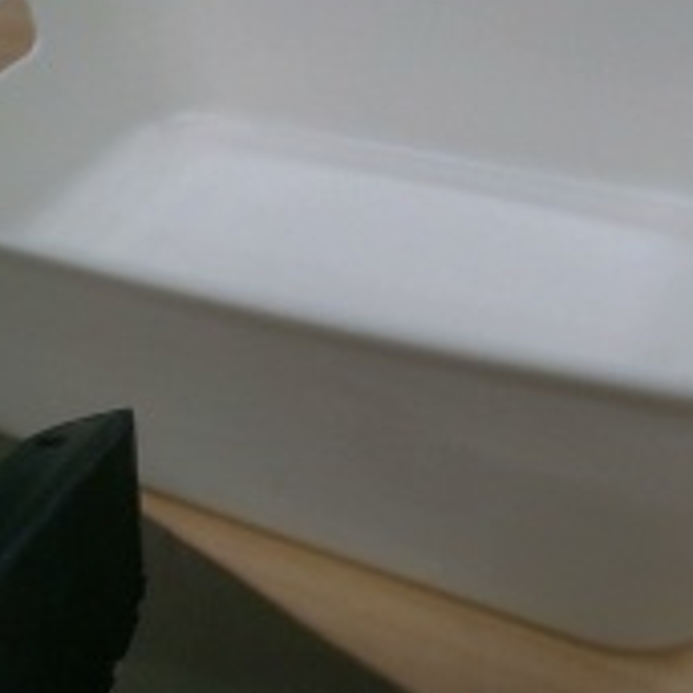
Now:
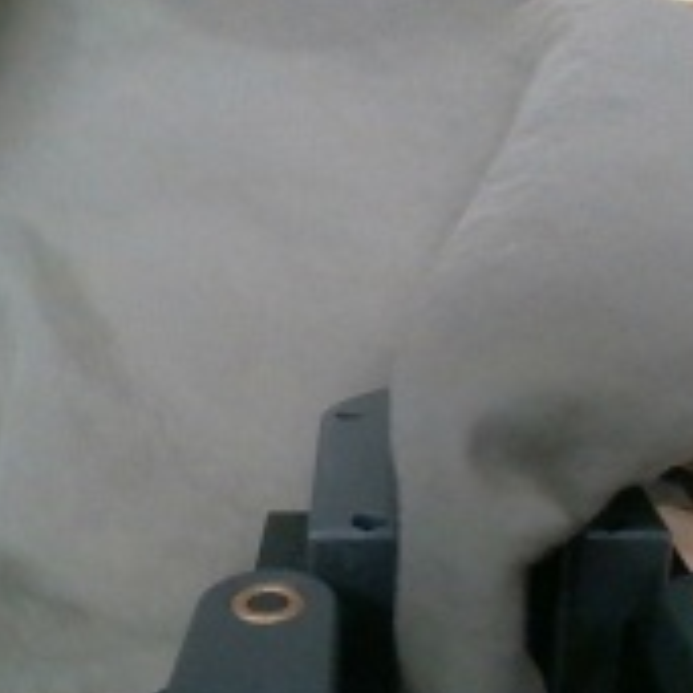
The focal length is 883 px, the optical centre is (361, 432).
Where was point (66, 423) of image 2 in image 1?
out of view
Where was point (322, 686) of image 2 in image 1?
on the gripper
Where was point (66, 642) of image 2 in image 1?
out of view
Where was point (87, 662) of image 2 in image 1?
out of view
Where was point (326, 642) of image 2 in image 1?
on the gripper
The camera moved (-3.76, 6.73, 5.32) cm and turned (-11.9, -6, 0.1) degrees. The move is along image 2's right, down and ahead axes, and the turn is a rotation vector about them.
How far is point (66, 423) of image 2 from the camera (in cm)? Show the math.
In image 1: out of view, so can't triangulate
Depth ~ 12.6 cm
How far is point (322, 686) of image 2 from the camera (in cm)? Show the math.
In image 1: it moves with the camera, so can't triangulate
Depth ~ 6.2 cm
